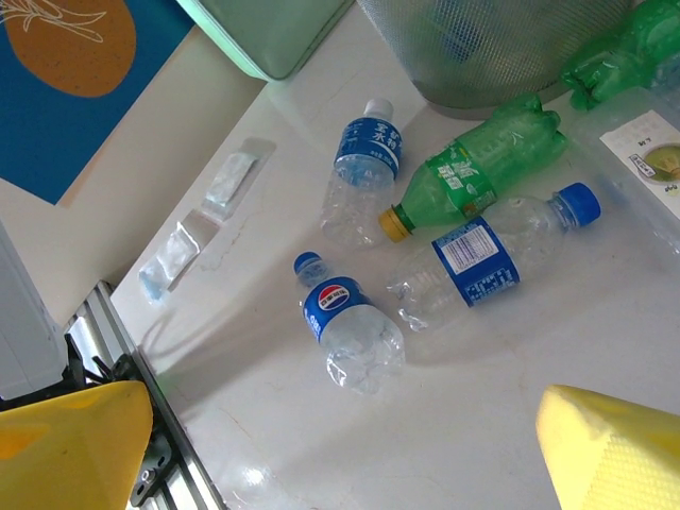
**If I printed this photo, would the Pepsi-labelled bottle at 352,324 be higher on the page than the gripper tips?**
Yes.

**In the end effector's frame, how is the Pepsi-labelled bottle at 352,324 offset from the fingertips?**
Right 8 mm; down 118 mm; forward 192 mm.

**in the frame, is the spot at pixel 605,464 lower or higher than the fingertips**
Lower.

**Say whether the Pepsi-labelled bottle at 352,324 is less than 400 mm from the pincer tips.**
Yes.

